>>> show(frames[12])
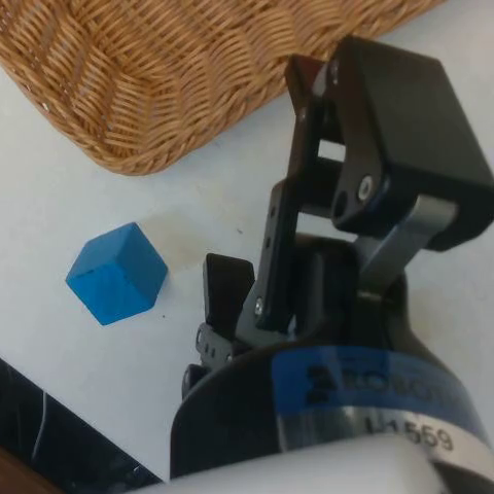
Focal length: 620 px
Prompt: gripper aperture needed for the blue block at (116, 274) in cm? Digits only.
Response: 6.8

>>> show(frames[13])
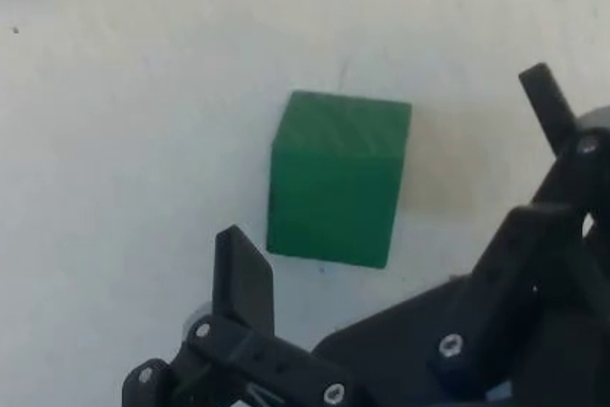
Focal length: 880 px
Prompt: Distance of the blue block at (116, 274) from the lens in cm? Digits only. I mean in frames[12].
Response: 44.2

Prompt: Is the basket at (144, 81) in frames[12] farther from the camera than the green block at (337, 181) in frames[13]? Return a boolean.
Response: True

